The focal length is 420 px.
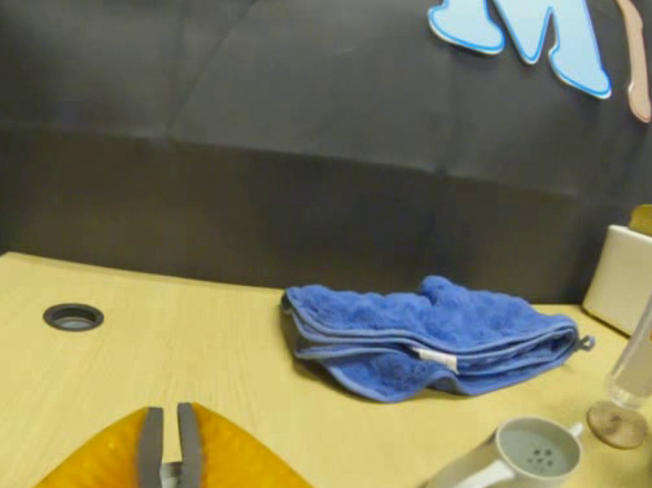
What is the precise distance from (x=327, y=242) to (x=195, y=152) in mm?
198

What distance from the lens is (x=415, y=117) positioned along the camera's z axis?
0.48 m

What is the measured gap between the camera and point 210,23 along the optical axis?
0.39 m

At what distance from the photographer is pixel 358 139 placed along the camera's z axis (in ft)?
1.55

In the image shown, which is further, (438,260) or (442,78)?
(438,260)

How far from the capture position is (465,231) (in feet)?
1.80

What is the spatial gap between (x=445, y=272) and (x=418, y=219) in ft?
0.33

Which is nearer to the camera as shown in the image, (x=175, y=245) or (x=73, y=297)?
(x=73, y=297)

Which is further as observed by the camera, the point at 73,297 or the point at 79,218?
the point at 79,218

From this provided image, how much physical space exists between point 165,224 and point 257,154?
0.462 ft

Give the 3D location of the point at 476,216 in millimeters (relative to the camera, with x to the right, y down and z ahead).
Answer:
(211, -37, 546)

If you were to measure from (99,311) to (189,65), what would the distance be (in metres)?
0.31

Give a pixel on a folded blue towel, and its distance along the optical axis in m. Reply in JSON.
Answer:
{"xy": [432, 339], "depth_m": 0.354}

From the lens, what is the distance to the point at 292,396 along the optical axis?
1.008 ft

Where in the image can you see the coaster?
(620, 427)

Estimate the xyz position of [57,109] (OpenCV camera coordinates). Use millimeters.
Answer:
(-280, -170, 357)

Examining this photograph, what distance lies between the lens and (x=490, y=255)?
574mm

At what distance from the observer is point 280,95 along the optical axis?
0.44m

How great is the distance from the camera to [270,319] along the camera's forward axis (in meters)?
0.45
